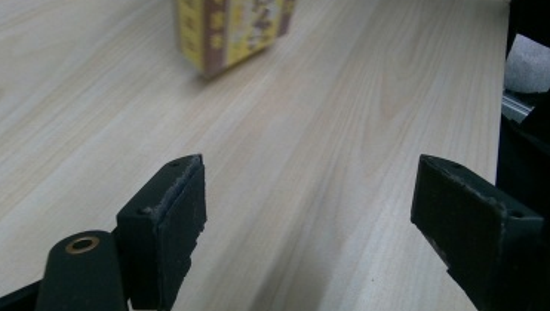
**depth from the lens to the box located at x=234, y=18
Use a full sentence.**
The box located at x=234, y=18 is at a depth of 5.8 in.

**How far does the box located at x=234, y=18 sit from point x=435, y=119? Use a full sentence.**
The 3D distance between point x=435, y=119 and the box located at x=234, y=18 comes to 5.1 in.

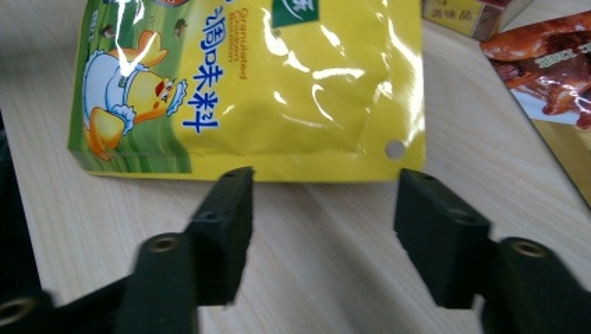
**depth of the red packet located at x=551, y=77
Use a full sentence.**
The red packet located at x=551, y=77 is at a depth of 6.6 in.

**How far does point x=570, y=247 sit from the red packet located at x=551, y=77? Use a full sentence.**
The 3D distance between the red packet located at x=551, y=77 and point x=570, y=247 comes to 3.8 in.

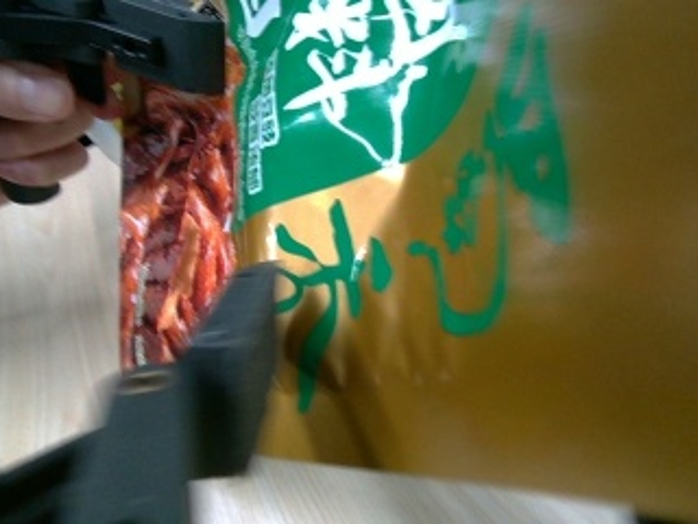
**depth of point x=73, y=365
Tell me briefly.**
Point x=73, y=365 is at a depth of 10.2 in.

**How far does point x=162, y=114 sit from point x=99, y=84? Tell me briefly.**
The 3D distance between point x=99, y=84 and point x=162, y=114 comes to 1.1 in.

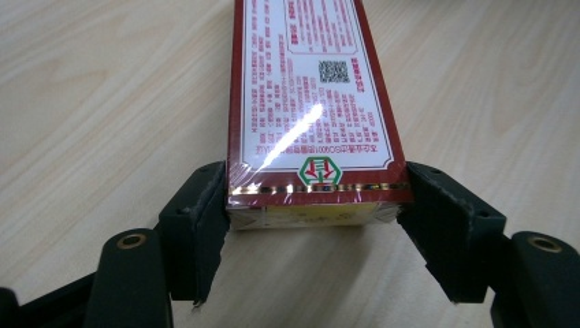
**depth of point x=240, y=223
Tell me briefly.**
Point x=240, y=223 is at a depth of 3.6 in.

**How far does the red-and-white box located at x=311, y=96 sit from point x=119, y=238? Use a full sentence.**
The 3D distance between point x=119, y=238 and the red-and-white box located at x=311, y=96 comes to 2.5 in.

